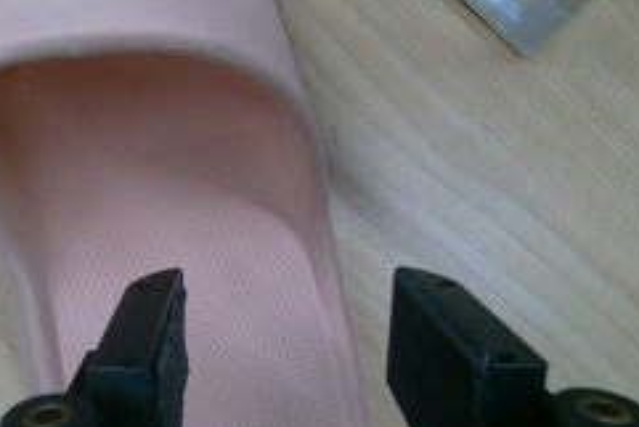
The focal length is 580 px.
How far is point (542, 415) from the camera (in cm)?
7.2
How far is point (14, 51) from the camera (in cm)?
9.9
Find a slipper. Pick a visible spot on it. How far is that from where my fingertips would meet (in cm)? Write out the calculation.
Where the fingertips would meet: at (286, 306), depth ≈ 11.2 cm
Slipper: at (117, 133), depth ≈ 16.3 cm
Forward = object depth − fingertip depth = 16.3 − 11.2 = 5.1 cm
Right of the fingertips ≈ -4.3 cm
Down from the fingertips ≈ -4.6 cm
Distance = √(forward² + right² + down²) = √(5.1² + (-4.3)² + (-4.6)²) = 8.1 cm
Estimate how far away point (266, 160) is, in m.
0.161
